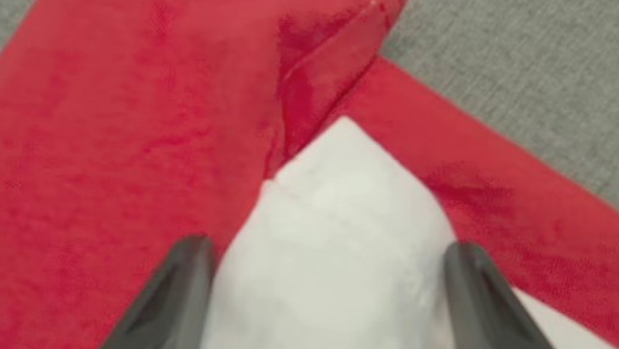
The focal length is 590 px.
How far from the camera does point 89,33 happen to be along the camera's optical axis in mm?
118

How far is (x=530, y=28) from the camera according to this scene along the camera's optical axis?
14.1 centimetres

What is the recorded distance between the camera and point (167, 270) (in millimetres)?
88

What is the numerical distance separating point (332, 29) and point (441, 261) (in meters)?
0.049

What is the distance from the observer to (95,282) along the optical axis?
97 millimetres

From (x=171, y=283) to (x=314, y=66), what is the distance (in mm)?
52

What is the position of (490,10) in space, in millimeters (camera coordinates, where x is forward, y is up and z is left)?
(144, 39, -44)

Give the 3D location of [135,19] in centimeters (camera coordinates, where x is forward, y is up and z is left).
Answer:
(11.8, 3.0, 3.4)

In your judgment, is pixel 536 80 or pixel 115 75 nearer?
pixel 115 75

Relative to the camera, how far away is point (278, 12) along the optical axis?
0.118m

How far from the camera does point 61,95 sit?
11.1 centimetres

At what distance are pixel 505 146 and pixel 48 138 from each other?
8.7 centimetres

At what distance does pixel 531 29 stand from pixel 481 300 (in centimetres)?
8.3

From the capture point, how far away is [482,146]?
0.115m

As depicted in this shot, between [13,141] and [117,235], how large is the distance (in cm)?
2.7

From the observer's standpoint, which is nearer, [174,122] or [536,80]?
[174,122]

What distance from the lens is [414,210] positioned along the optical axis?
10.3 centimetres

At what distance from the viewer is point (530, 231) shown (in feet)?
0.347

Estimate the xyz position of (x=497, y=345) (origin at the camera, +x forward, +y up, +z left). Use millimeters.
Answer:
(75, -23, -25)
